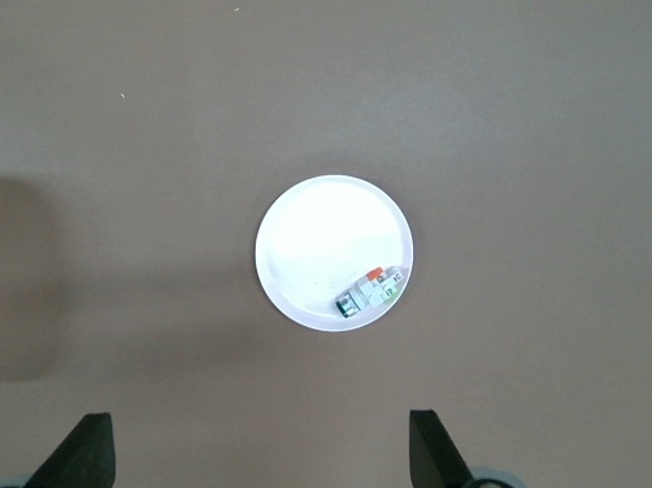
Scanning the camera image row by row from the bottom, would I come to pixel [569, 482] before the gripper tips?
yes

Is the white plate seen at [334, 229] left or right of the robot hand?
right

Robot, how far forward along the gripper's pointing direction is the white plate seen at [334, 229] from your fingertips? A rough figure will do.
44 cm

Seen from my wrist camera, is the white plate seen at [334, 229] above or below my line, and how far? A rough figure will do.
up: 2 cm

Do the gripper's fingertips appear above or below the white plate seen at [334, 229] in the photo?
below

